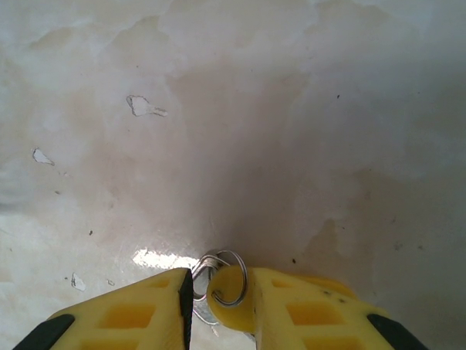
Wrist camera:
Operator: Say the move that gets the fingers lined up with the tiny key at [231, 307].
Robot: right 0.003 meters, down 0.012 meters
